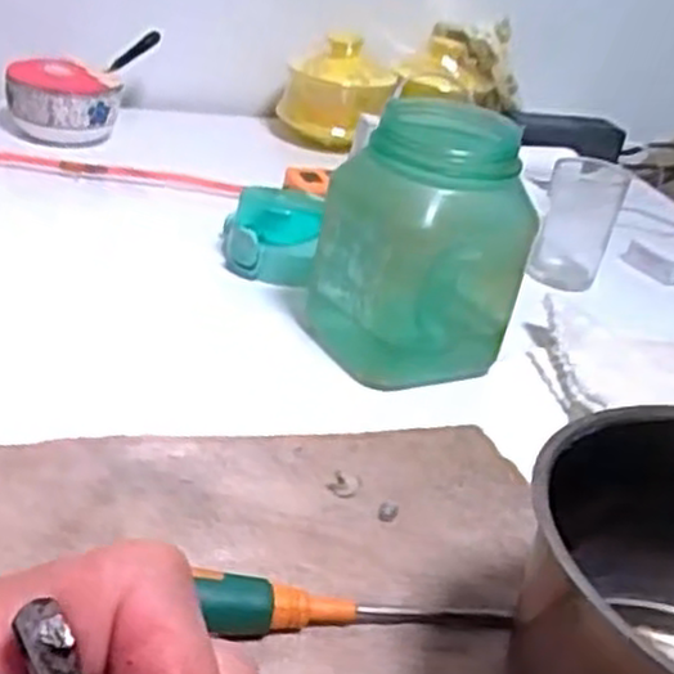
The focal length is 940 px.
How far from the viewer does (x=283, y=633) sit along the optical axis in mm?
384

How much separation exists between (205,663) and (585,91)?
1105 mm

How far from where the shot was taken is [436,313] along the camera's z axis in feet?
1.910

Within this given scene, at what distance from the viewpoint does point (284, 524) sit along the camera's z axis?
1.462 ft

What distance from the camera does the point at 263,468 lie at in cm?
48.3

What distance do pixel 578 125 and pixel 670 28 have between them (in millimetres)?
132

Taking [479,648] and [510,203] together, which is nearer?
[479,648]

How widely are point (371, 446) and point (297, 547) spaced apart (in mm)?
101

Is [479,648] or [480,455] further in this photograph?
[480,455]

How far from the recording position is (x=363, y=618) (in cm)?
39.8

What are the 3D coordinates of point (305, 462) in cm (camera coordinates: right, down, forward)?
(-1.7, 6.7, 49.8)

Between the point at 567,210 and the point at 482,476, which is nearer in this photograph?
the point at 482,476

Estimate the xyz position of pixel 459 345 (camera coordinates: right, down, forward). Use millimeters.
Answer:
(75, 6, 590)

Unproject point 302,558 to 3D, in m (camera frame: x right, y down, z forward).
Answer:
(-0.015, 0.102, 0.428)

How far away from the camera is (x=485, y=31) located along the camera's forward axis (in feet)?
3.391

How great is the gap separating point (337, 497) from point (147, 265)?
1.474 ft

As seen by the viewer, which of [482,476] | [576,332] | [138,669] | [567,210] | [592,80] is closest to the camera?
[138,669]

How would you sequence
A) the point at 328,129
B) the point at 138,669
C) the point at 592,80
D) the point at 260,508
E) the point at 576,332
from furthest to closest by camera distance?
the point at 592,80 > the point at 328,129 > the point at 576,332 > the point at 260,508 > the point at 138,669

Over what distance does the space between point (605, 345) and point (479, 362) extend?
10.3cm

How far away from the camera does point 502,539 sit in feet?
1.538

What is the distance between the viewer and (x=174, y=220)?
833mm

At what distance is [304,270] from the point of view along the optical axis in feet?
2.212

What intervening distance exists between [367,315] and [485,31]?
0.570 m
